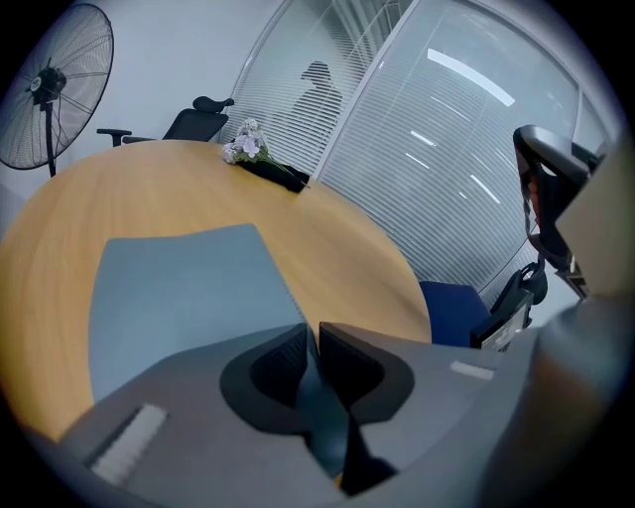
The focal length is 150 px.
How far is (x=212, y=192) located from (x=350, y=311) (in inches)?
11.23

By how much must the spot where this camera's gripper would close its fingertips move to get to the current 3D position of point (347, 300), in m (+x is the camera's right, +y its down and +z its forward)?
(0.037, 0.009, 0.069)

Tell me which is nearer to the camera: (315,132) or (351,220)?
(351,220)

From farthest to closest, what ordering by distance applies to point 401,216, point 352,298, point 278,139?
point 278,139
point 401,216
point 352,298

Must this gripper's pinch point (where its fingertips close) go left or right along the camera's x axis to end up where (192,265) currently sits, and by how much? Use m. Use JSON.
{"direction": "left", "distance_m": 0.115}

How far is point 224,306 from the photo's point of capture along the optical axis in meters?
0.105

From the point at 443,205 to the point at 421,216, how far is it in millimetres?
116

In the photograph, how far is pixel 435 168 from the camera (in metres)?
0.508

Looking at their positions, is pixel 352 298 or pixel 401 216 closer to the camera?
pixel 352 298

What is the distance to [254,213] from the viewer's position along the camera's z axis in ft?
0.765

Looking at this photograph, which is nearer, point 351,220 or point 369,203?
point 351,220

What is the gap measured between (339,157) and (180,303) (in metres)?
0.839

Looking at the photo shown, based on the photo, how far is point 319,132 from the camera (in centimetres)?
68.4

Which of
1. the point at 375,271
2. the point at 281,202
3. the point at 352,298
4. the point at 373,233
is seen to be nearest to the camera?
the point at 352,298

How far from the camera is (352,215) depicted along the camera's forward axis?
1.643 feet

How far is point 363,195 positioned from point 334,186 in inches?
6.45

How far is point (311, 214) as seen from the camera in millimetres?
335

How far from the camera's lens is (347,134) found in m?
0.636

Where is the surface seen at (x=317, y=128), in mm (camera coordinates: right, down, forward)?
(32, -666, 681)

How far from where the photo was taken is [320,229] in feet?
0.980

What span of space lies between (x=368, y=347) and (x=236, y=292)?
0.343 ft

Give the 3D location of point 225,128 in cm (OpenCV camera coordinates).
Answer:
(-75.1, -106.1, 97.1)

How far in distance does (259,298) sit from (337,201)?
531mm

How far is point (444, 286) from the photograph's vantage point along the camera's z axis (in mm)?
480

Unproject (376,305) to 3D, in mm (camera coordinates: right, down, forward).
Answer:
(91, 78, 196)

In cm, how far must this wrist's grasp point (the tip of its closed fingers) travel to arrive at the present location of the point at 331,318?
4.2

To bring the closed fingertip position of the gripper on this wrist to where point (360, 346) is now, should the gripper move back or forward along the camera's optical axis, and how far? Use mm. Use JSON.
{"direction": "back", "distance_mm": 46}
